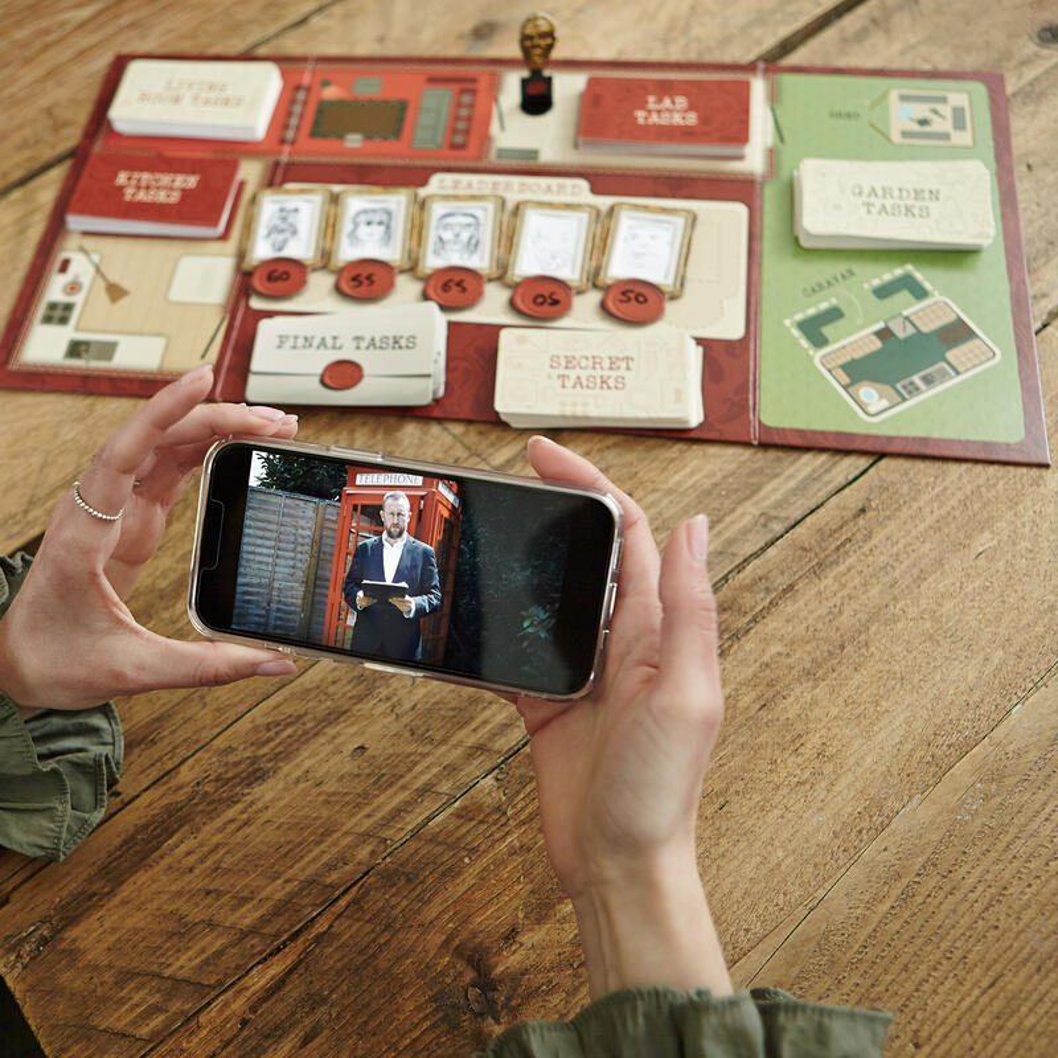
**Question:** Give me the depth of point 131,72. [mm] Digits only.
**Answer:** 764

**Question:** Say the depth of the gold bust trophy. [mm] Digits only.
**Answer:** 708

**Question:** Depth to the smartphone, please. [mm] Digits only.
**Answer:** 541

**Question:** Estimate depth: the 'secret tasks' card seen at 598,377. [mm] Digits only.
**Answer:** 655

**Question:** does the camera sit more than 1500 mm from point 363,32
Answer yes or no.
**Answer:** no

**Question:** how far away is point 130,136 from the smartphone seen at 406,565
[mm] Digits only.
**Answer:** 333

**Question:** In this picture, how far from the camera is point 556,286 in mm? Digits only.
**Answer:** 681

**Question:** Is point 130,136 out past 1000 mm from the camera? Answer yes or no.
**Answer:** no

